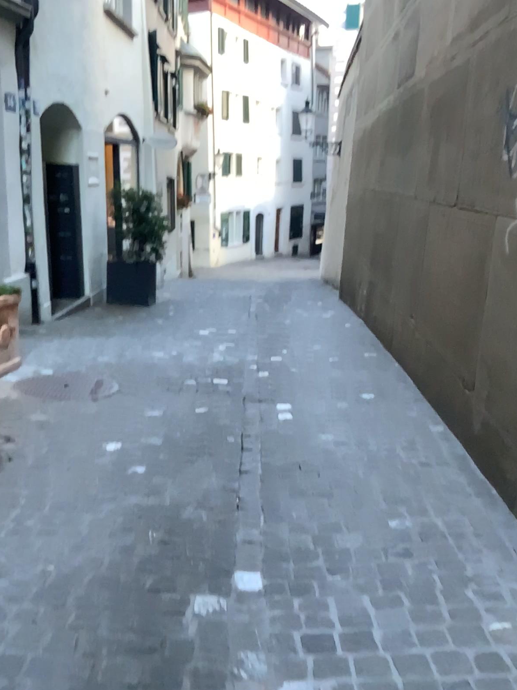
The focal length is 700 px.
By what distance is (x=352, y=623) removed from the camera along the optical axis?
7.03ft

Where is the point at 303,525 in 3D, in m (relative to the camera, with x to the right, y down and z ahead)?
(0.18, 0.73, 2.83)

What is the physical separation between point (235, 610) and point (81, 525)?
834mm

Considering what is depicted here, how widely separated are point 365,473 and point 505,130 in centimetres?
171

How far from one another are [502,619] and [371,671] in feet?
1.61

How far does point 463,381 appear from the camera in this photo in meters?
3.70

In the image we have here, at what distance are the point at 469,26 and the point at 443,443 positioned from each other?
2.33 m

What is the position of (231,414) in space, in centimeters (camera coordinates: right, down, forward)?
(-17, 43, 437)

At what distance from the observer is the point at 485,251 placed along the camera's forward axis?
3.49m

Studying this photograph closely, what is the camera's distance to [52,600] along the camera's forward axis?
2.20m

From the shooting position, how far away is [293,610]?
7.25 feet

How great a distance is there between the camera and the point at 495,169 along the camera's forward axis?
3.33 metres

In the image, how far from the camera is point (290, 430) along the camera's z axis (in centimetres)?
407

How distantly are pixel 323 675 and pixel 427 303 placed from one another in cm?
327

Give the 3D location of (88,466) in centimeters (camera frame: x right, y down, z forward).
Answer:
(-83, 59, 337)

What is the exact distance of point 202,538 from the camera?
268cm

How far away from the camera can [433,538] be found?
2.69 metres
